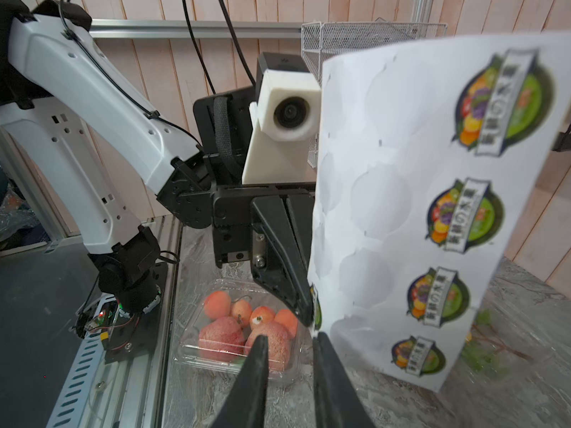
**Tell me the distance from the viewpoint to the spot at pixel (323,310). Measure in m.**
roughly 0.102 metres

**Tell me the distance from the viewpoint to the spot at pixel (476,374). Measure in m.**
roughly 0.337 metres

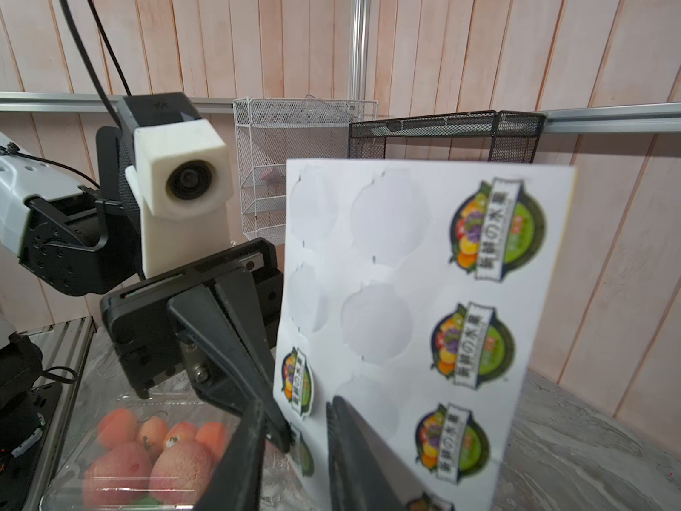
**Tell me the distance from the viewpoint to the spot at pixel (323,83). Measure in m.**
roughly 0.760 metres

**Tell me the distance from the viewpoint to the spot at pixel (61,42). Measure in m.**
roughly 0.457 metres

